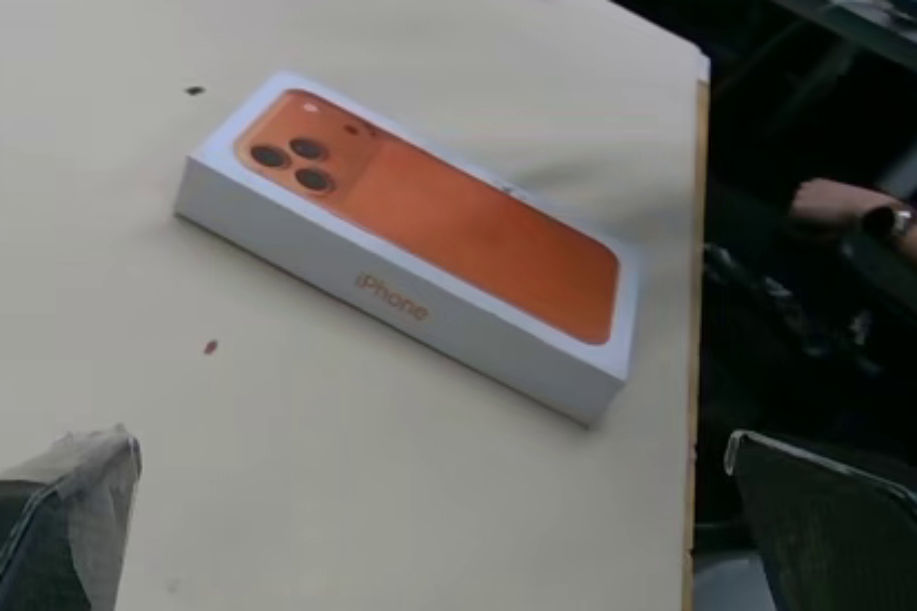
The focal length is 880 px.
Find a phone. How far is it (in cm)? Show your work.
Location: (307, 145)
Endpoints: (258, 120), (613, 303)
Apparent size = sqrt((613 - 258)^2 + (303 - 120)^2) = 399 px
Actual size: about 15.5 cm
Distance = focal length * actual size / apparent size = 880 * 15.5 / 399 = 34.2 cm
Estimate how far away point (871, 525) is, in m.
0.076
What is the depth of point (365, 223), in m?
0.314
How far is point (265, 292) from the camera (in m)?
0.302
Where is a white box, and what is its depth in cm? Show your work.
Location: (391, 216)
Endpoints: (217, 132), (630, 349)
Apparent size = sqrt((630 - 217)^2 + (349 - 132)^2) = 467 px
Actual size: about 17.2 cm
Distance = focal length * actual size / apparent size = 880 * 17.2 / 467 = 32.4 cm
